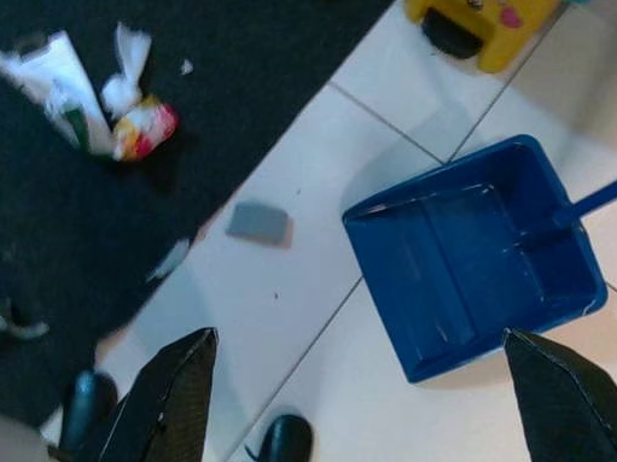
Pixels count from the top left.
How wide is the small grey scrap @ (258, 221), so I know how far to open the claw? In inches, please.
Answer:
2.4 in
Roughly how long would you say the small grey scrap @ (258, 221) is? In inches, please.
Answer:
3.6 in
